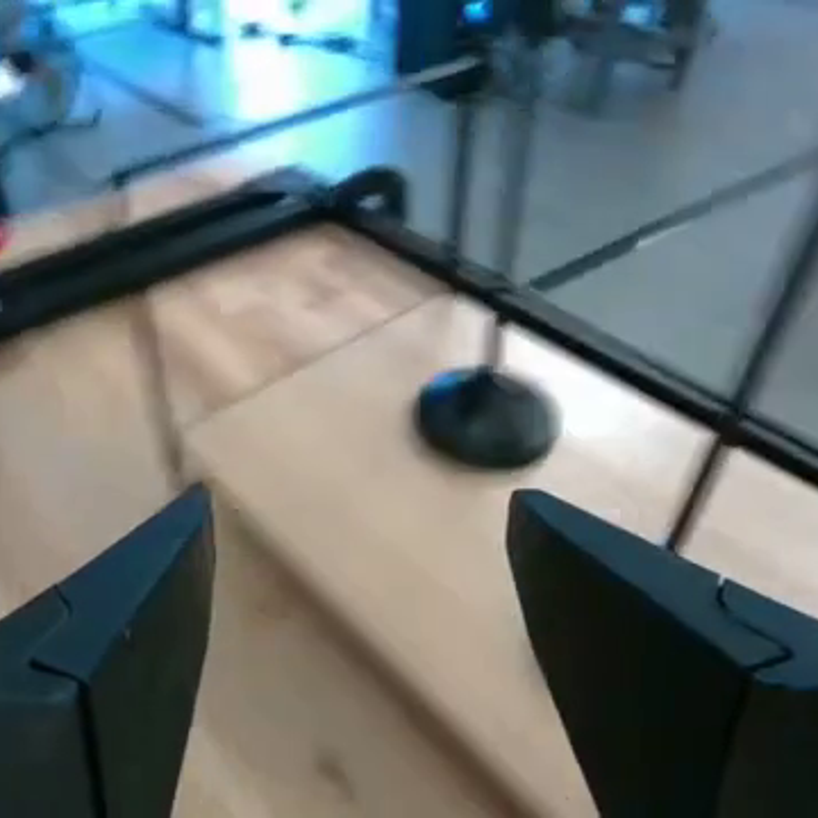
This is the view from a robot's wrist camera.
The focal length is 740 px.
In the photo, the black stemmed holder near 485,416 is found to the right of the gripper.
From where the picture was taken, the black stemmed holder near 485,416 is about 13.4 inches away.
